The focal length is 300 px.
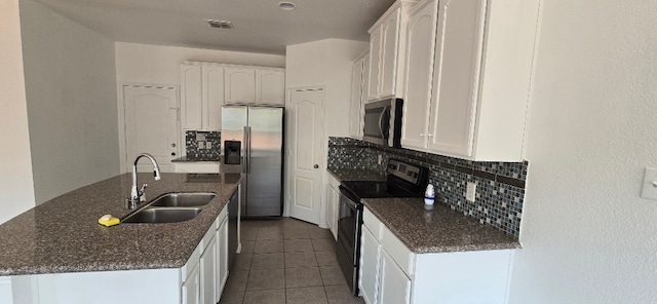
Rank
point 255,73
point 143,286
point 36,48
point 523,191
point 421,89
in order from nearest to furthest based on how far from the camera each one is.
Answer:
point 143,286 < point 523,191 < point 421,89 < point 36,48 < point 255,73

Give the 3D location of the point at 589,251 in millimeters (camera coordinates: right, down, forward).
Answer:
(1035, 393, 1191)

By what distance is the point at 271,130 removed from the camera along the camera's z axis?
4203 millimetres

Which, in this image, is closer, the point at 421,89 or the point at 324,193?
the point at 421,89

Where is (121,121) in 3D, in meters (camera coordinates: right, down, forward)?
(-3.20, -0.47, 4.65)

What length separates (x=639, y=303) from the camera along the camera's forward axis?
1.03 m

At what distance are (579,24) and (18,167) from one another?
455 centimetres

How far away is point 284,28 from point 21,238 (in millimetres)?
2987

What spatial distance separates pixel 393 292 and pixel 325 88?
2849 millimetres

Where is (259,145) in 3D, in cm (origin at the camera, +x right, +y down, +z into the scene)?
(-97, -9, 422)

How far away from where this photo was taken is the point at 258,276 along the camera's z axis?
8.94 ft

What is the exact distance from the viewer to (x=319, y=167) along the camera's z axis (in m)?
4.13

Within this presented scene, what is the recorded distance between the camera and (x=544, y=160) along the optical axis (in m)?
1.41

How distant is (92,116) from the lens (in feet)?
13.2

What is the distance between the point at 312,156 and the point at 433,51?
2.63m

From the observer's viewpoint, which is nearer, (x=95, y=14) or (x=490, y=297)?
(x=490, y=297)

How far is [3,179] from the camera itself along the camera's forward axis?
9.79 ft

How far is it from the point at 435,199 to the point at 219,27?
315 cm

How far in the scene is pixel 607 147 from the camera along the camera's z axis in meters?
1.13

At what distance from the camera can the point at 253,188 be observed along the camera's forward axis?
429 centimetres

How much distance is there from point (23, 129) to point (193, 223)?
2.72 meters

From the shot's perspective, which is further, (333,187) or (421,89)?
(333,187)

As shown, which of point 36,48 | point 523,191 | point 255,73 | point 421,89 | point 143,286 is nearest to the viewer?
point 143,286
